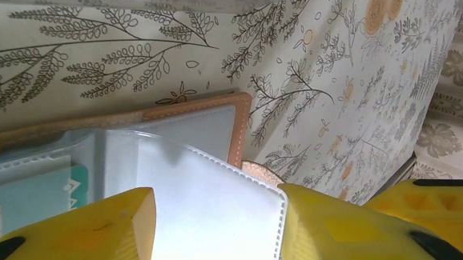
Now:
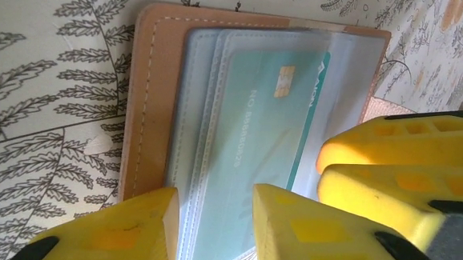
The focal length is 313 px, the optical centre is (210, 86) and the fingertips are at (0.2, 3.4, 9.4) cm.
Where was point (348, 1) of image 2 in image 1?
[146, 69]
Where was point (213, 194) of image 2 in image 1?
out of view
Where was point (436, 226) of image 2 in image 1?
out of view
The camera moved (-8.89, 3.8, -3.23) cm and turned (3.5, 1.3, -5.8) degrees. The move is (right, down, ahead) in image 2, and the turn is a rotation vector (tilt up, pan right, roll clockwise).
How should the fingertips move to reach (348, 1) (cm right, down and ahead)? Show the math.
In image 1: (146, 69)
Lens distortion: small
Without the rotation = (146, 69) rotated by (-3.5, -1.3, 5.8) degrees = (140, 81)
Disparity in x = 140 - 348 = -208 px
Pixels from centre = 140 - 210 = -70 px
Depth = (focal length * move right - pixels from centre * move ahead) / disparity = (313 * (-8.89) - (-70) * (-3.23)) / (-208) = (-2782.57 - 226.1) / (-208) = -3008.67 / (-208) = 14.5 cm
Right of the camera = (x - centre x) * depth / focal length = (348 - 210) * 14.5 / 313 = 6.4 cm
Down from the camera = (y - centre y) * depth / focal length = (1 - 86) * 14.5 / 313 = -3.9 cm
Offset = (right, down, depth) - fingertips = (6.4, -3.9, 14.5) - (0.2, 3.4, 9.4) = (6.2, -7.3, 5.1) cm
Would closing now pinch that exact spot? no
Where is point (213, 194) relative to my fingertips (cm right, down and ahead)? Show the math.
In image 1: out of view, so can't triangulate
Depth ≈ 10.7 cm
Right of the camera = (x - centre x) * depth / focal length = (213 - 210) * 10.7 / 313 = 0.1 cm
Down from the camera = (y - centre y) * depth / focal length = (194 - 86) * 10.7 / 313 = 3.7 cm
Offset = (right, down, depth) - fingertips = (0.1, 3.7, 10.7) - (0.2, 3.4, 9.4) = (-0.1, 0.3, 1.3) cm
Would closing now pinch that exact spot? maybe
